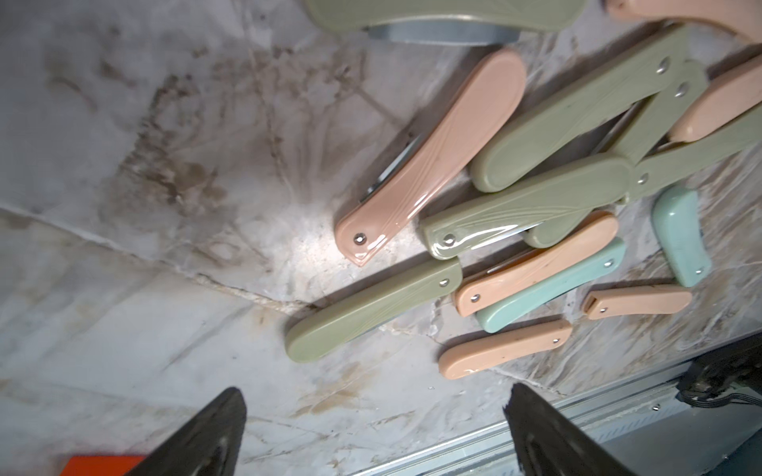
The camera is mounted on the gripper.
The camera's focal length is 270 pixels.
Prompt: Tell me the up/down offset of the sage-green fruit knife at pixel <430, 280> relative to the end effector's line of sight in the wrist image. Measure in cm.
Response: 1.3 centimetres up

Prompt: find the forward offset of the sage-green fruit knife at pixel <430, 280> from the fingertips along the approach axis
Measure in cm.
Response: 5.1 centimetres

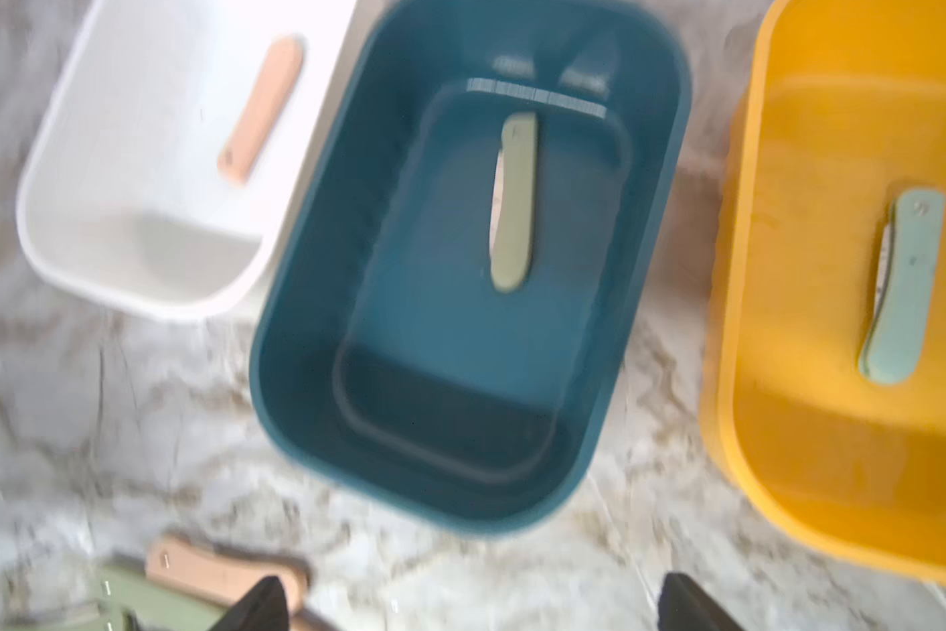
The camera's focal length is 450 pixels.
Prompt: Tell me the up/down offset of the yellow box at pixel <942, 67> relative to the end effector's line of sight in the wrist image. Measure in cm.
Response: 10.2 centimetres up

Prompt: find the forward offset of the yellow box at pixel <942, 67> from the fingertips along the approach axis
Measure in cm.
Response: 21.0 centimetres

